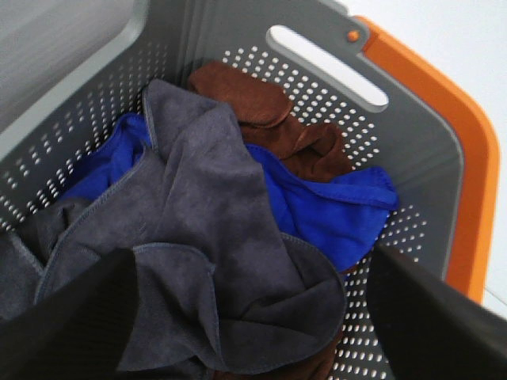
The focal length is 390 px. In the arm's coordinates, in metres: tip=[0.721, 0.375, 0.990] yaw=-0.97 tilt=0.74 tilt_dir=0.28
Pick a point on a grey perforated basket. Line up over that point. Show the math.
Grey perforated basket: at (169, 37)
Where the gripper would land: (178, 292)
Gap right in the image ~ -0.023 m
Gap up in the image ~ 0.193 m
Image right, in the arm's axes = (cos(yaw), sin(yaw)) = (cos(-0.97), sin(-0.97)) = (0.565, -0.825)
Image up, in the arm's axes = (-sin(yaw), cos(yaw)) = (0.825, 0.565)
Move = gap right * image right + gap up * image up = -0.023 * (0.565, -0.825) + 0.193 * (0.825, 0.565) = (0.146, 0.128) m
Goal = tip + move = (0.721, 0.375) + (0.146, 0.128) = (0.867, 0.503) m
Distance to move = sqrt(0.146**2 + 0.128**2) = 0.194 m
Lined up already (within 0.02 m)? 0.194 >= 0.02, so no
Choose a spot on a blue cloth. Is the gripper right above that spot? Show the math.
Blue cloth: at (341, 214)
Where the gripper would land: (178, 292)
Gap right in the image ~ 0.137 m
Gap up in the image ~ 0.069 m
Image right, in the arm's axes = (cos(yaw), sin(yaw)) = (cos(-0.97), sin(-0.97)) = (0.565, -0.825)
Image up, in the arm's axes = (-sin(yaw), cos(yaw)) = (0.825, 0.565)
Move = gap right * image right + gap up * image up = 0.137 * (0.565, -0.825) + 0.069 * (0.825, 0.565) = (0.134, -0.074) m
Goal = tip + move = (0.721, 0.375) + (0.134, -0.074) = (0.855, 0.301) m
Distance to move = sqrt(0.134**2 + (-0.074)**2) = 0.153 m
Lined up (within 0.02 m)? 0.153 >= 0.02, so no
